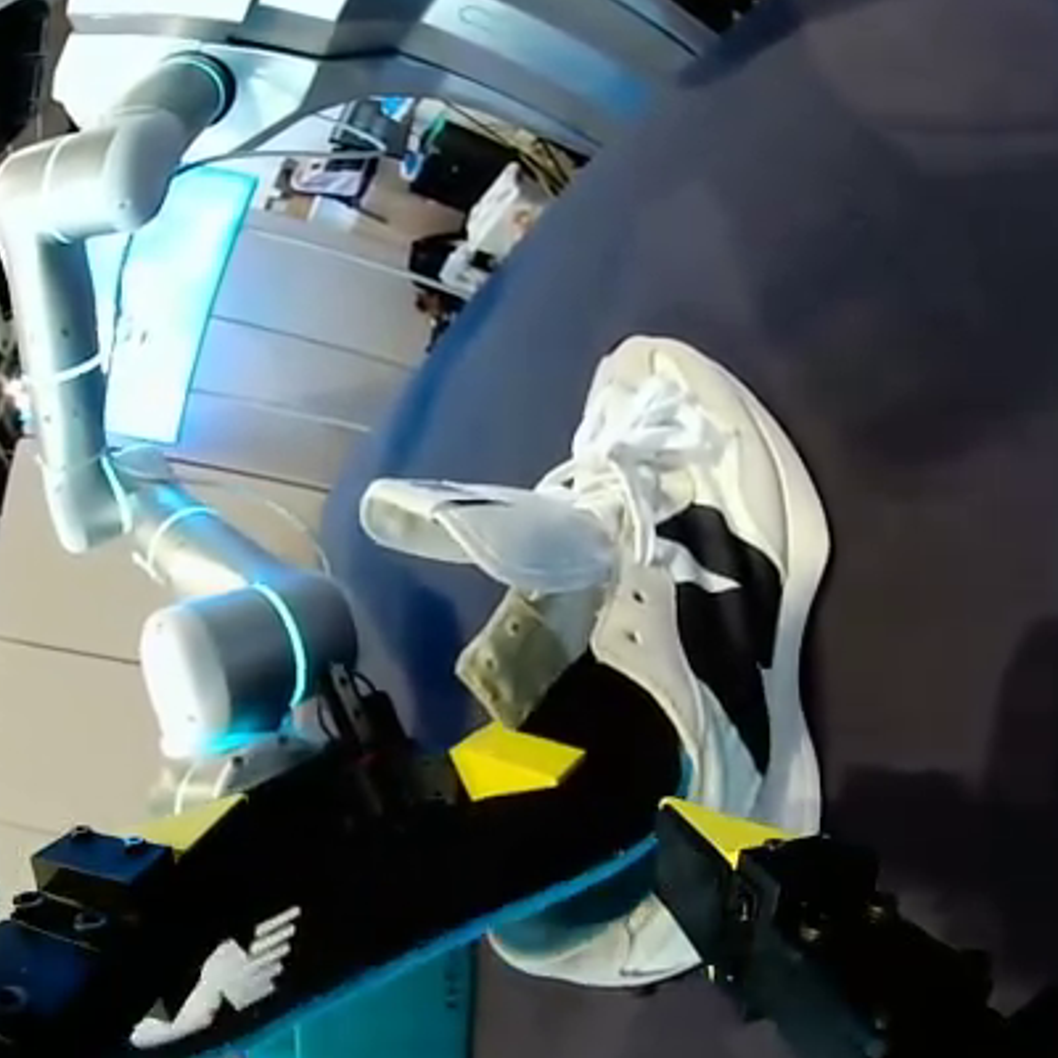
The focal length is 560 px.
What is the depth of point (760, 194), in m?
0.23
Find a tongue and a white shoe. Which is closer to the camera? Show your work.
Tongue: at (527, 543), depth ≈ 15.5 cm
White shoe: at (667, 551), depth ≈ 18.0 cm
Depths: 15.5 < 18.0
Closer to the camera: tongue
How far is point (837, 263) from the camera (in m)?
0.18
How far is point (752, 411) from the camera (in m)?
0.20
